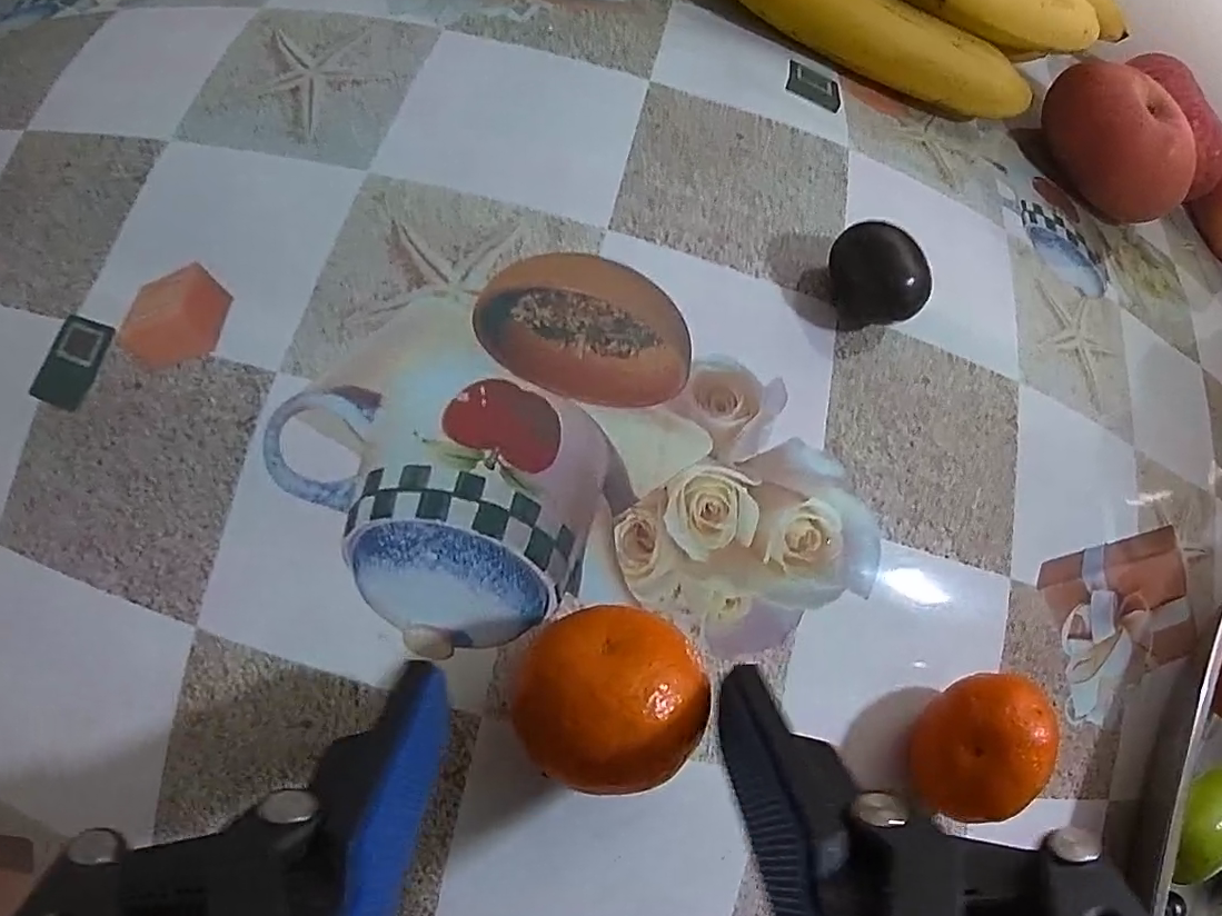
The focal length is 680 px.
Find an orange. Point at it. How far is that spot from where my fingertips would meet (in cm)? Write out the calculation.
Where the fingertips would meet: at (574, 675), depth ≈ 13.1 cm
Orange: at (609, 710), depth ≈ 11.3 cm
Forward = object depth - fingertip depth = 11.3 - 13.1 = -1.8 cm
Right of the fingertips ≈ 0.6 cm
Down from the fingertips ≈ 0.2 cm
Distance = sqrt(forward^2 + right^2 + down^2) = sqrt((-1.8)^2 + 0.6^2 + 0.2^2) = 1.9 cm
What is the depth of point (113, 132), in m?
0.154
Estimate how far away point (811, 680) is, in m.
0.152
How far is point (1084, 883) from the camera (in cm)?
5.6
